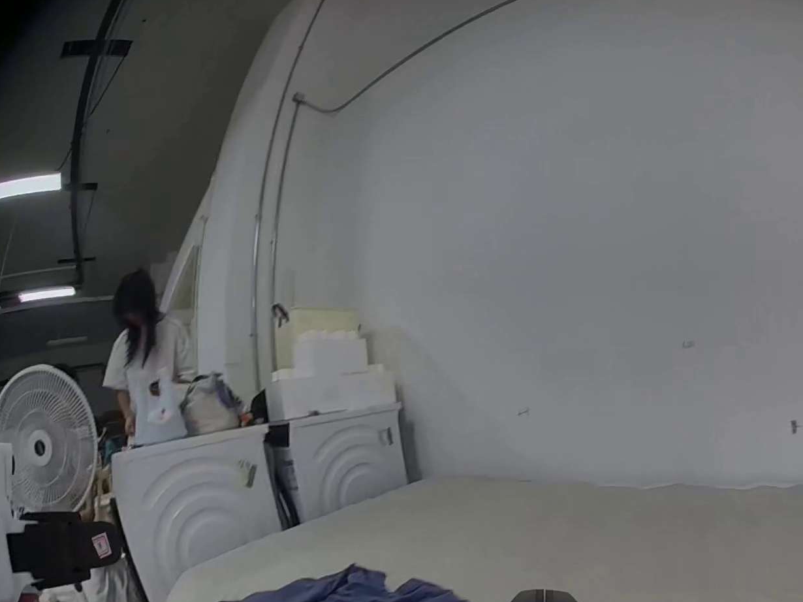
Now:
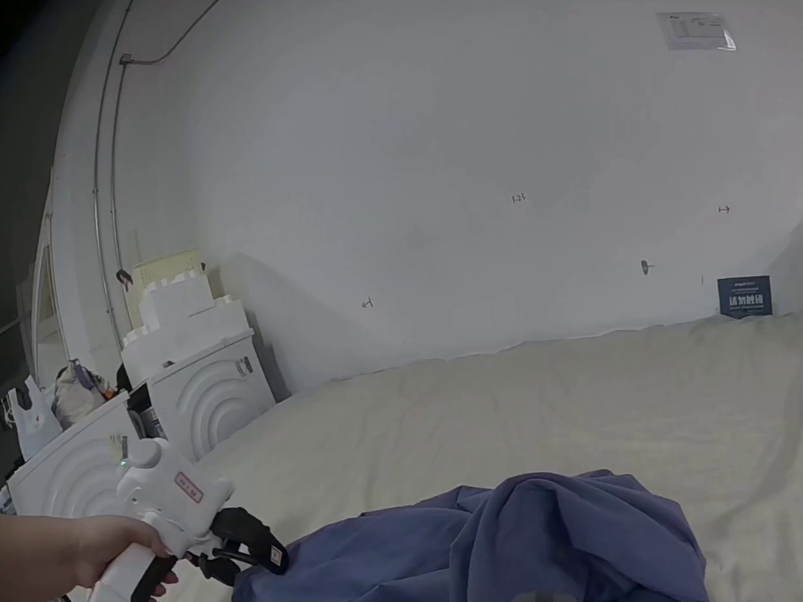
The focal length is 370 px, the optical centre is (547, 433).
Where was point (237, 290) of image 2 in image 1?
[390, 362]
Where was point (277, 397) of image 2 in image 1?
[410, 477]
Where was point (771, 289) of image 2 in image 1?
out of view
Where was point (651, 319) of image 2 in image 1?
[792, 476]
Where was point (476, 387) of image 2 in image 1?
[644, 528]
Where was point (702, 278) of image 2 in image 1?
out of view
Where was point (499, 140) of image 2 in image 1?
[674, 284]
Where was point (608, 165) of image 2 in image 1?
[771, 324]
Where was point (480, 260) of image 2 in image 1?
[643, 398]
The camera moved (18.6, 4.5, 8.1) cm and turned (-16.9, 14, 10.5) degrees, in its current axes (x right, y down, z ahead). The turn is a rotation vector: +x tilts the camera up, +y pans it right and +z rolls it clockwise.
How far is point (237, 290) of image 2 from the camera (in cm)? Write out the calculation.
Match in image 1: (390, 362)
Lens distortion: too large to triangulate
Depth by eye: about 128.2 cm
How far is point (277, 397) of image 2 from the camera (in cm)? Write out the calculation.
Match in image 1: (410, 477)
Lens distortion: too large to triangulate
Depth by eye: about 145.0 cm
